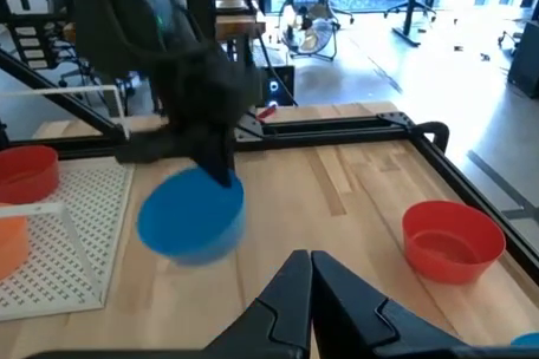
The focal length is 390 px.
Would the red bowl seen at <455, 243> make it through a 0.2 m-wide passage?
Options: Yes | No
Yes

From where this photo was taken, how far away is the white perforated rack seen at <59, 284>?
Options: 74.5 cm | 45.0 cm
45.0 cm

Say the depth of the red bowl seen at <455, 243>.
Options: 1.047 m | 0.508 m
0.508 m

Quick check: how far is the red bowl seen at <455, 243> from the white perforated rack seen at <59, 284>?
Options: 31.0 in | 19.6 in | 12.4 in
19.6 in

